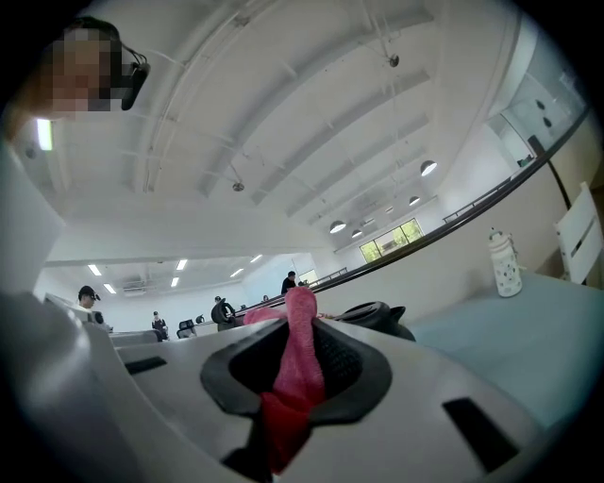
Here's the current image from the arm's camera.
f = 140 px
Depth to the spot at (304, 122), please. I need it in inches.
The camera is 88.3 inches from the spot at (304, 122).
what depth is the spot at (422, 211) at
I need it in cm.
463.6 centimetres from the camera.
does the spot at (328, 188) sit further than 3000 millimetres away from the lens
yep
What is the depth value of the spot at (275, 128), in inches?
It's roughly 85.3 inches from the lens.
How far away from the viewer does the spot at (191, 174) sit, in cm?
It's roughly 212.2 centimetres from the lens.
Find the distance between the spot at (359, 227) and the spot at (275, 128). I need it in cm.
Just about 499.2 centimetres.
